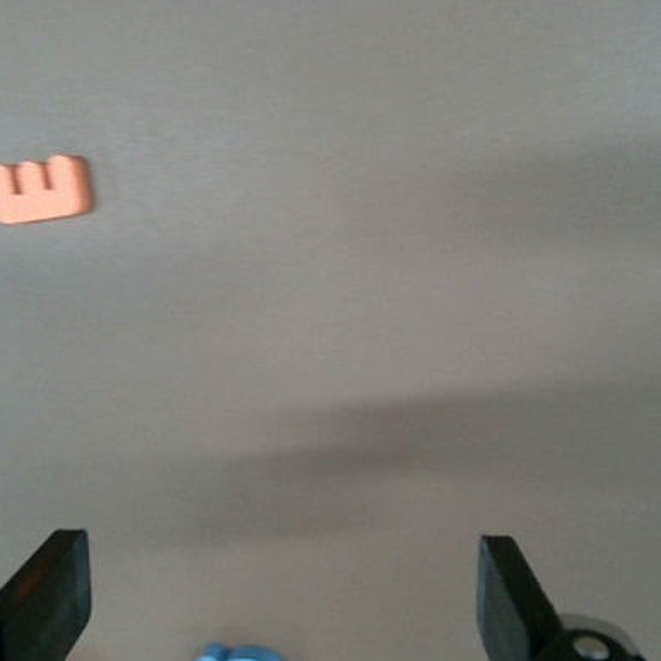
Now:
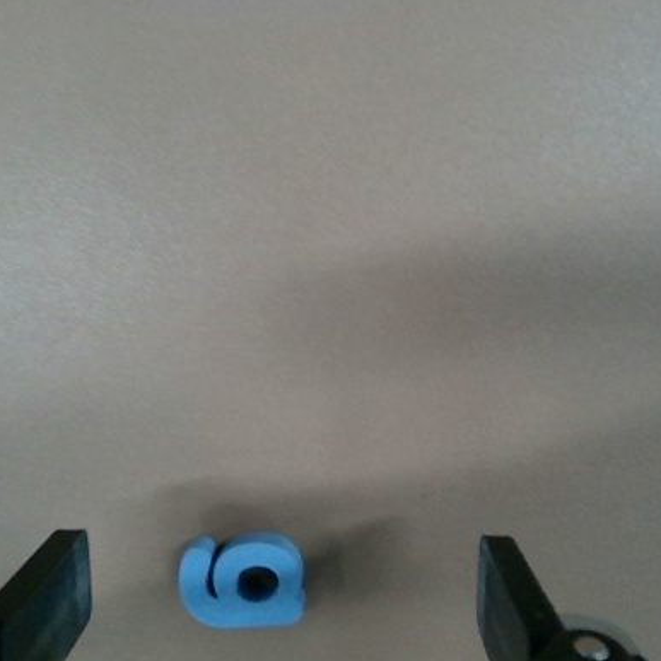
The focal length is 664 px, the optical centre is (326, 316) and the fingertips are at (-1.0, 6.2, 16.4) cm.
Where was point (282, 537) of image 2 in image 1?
[271, 653]
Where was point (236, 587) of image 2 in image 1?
out of view
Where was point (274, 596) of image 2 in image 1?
out of view
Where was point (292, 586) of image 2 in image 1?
out of view
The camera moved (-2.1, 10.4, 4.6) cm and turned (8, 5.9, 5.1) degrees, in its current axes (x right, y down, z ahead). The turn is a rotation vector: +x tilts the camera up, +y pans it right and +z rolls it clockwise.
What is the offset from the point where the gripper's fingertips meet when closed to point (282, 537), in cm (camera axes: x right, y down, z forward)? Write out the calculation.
Same point in image 1: (271, 653)
Lens distortion: small
Without the rotation = (271, 653) rotated by (-8, -5.9, -5.1) degrees = (231, 792)
Shift in y = 792 - 537 = 255 px
Pixels from centre = 792 - 316 = 476 px
Depth = (focal length · move down - pixels from centre · move ahead) / shift = (664 · 10.4 - 476 · 4.6) / 255 = (6905.6 - 2189.6) / 255 = 4716 / 255 = 18.5 cm
Right of the camera = (x - centre x) · depth / focal length = (282 - 326) · 18.5 / 664 = -1.2 cm
Down from the camera = (y - centre y) · depth / focal length = (537 - 316) · 18.5 / 664 = 6.2 cm
From the fingertips = (right, down, depth) - fingertips = (-1.2, 6.2, 18.5) - (-1.0, 6.2, 16.4) = (-0.2, 0.0, 2.1) cm
Between the fingers? no
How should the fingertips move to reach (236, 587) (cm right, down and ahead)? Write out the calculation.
Same point in image 1: out of view, so can't triangulate
Depth ≈ 17.7 cm
Right of the camera = (x - centre x) · depth / focal length = (236 - 326) · 17.7 / 664 = -2.4 cm
Down from the camera = (y - centre y) · depth / focal length = (587 - 316) · 17.7 / 664 = 7.2 cm
From the fingertips = (right, down, depth) - fingertips = (-2.4, 7.2, 17.7) - (-1.0, 6.2, 16.4) = (-1.4, 1.0, 1.3) cm
Between the fingers? maybe
